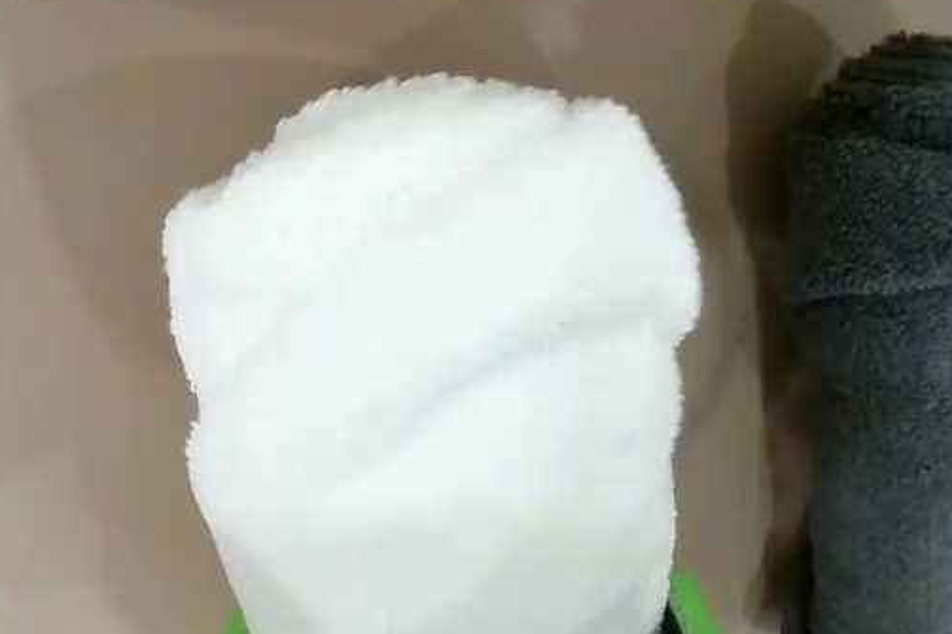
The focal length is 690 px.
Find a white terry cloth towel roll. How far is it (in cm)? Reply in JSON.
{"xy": [434, 294], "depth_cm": 7.6}
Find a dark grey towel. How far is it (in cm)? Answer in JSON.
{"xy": [926, 235], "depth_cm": 10.9}
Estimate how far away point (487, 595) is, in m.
0.091
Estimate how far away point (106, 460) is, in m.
0.147
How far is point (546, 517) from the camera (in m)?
0.090
